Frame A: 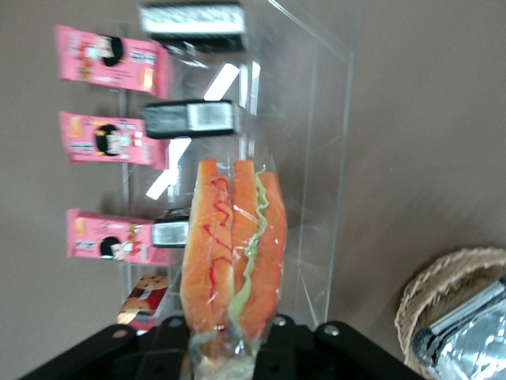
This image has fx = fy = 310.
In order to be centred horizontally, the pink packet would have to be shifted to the right.
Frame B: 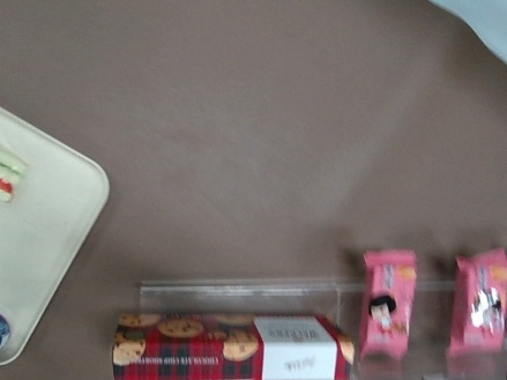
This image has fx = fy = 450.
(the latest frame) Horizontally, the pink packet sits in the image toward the right.
